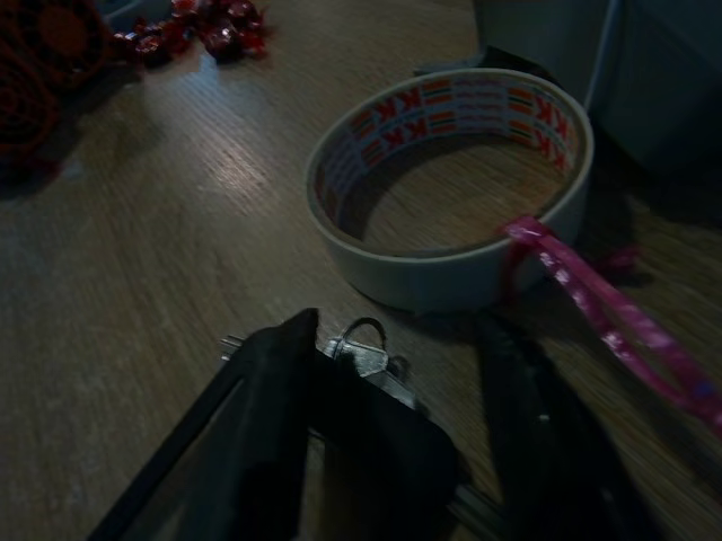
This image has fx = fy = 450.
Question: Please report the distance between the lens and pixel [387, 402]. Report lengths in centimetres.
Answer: 10.8 centimetres

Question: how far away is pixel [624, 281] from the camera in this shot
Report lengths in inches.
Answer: 4.6 inches

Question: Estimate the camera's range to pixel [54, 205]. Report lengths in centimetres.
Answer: 23.0 centimetres

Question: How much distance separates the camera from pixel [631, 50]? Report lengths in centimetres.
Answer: 11.0 centimetres

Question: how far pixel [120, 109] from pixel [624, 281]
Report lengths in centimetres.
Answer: 29.3 centimetres

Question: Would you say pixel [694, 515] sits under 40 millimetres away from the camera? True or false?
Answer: false

